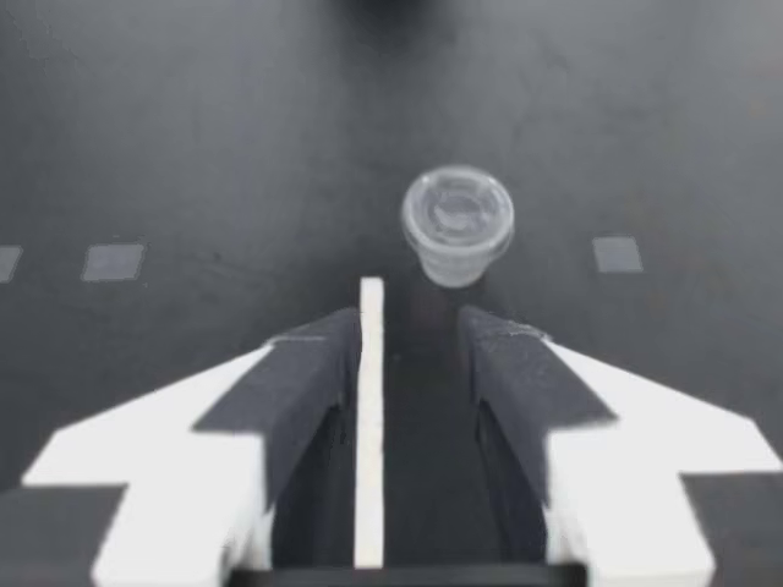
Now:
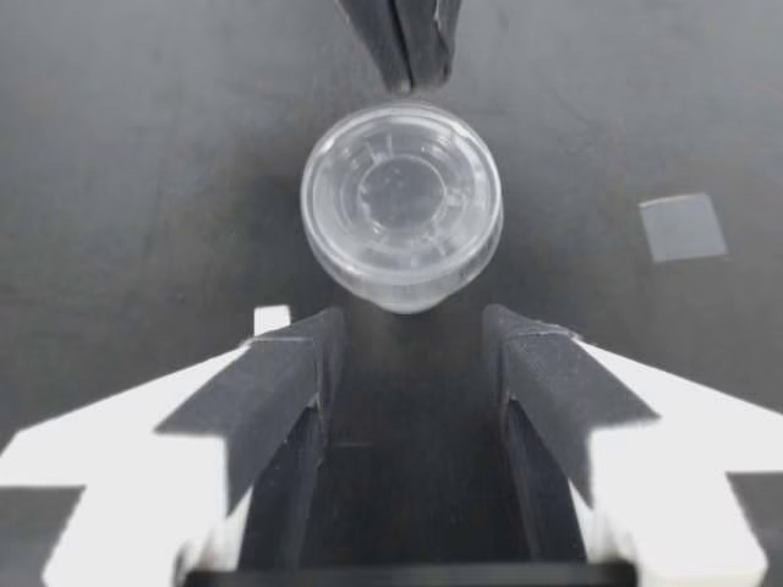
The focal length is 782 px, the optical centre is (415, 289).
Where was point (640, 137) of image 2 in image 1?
[597, 208]
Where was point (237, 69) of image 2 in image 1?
[364, 151]
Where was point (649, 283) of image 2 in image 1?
[596, 284]
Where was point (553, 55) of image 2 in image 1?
[551, 160]
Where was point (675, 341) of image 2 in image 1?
[608, 315]
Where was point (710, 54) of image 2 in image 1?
[642, 167]
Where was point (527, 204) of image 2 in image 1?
[530, 238]
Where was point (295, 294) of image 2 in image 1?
[394, 273]
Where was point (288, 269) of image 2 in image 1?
[390, 260]
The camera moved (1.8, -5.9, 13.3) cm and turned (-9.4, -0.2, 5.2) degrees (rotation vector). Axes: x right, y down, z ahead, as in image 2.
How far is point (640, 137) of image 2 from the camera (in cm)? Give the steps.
Same point in image 1: (597, 208)
Lens distortion: small
With the camera's turn undone = (597, 208) rotated by (9.4, 0.2, -5.2) degrees = (592, 58)
Shift in y = 58 - 137 = -79 px
Pixels from centre = 58 - 289 = -231 px
Depth = (focal length × move down - pixels from centre × move ahead) / shift = (782 × (-5.9) - (-231) × 13.3) / (-79) = (-4613.8 - (-3072.3)) / (-79) = -1541.5 / (-79) = 19.5 cm
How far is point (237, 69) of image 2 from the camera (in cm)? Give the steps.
Same point in image 1: (364, 151)
Lens distortion: small
With the camera's turn undone = (364, 151) rotated by (9.4, 0.2, -5.2) degrees = (346, 19)
Shift in x = 346 - 237 = 109 px
Pixels from centre = 346 - 415 = -69 px
Depth = (focal length × move right - pixels from centre × move ahead) / shift = (782 × 1.8 - (-69) × 13.3) / 109 = (1407.6 - (-917.7)) / 109 = 2325.3 / 109 = 21.3 cm
